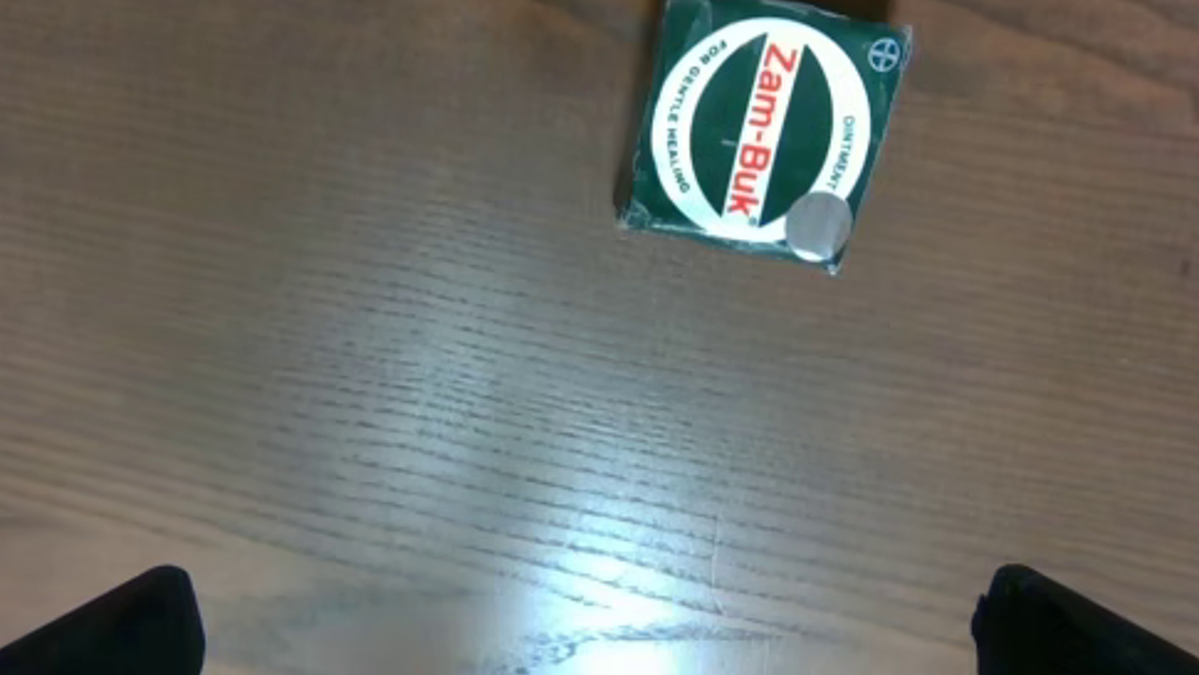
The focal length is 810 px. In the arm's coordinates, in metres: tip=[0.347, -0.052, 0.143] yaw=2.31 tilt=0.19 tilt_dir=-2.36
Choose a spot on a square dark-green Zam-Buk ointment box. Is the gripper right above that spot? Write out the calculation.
Square dark-green Zam-Buk ointment box: pixel (775, 80)
Where the gripper would land: (585, 311)
Gap right in the picture ≈ 0.047 m
Gap up in the picture ≈ 0.067 m
Picture right, in the arm's axes = (cos(yaw), sin(yaw)) = (cos(2.31), sin(2.31)) = (-0.674, 0.739)
Picture up, in the arm's axes = (-sin(yaw), cos(yaw)) = (-0.739, -0.674)
Move = gap right × picture right + gap up × picture up = 0.047 × (-0.674, 0.739) + 0.067 × (-0.739, -0.674) = (-0.081, -0.010) m
New position = tip + move = (0.347, -0.052) + (-0.081, -0.010) = (0.266, -0.062) m
Distance to move = √((-0.081)² + (-0.010)²) = 0.082 m
Lined up (within 0.02 m)? 0.082 ≥ 0.02, so no
